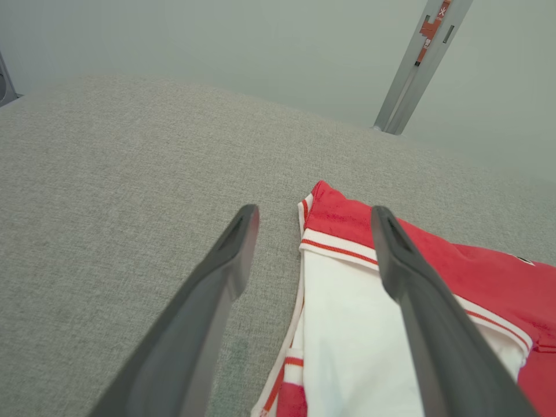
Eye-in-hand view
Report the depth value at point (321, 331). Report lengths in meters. about 0.165m
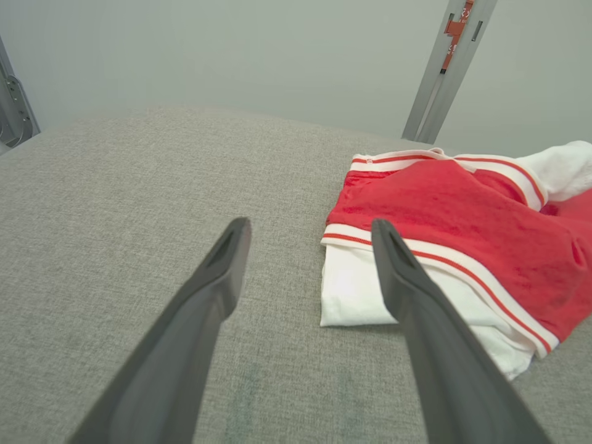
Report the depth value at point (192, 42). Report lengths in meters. about 0.620m
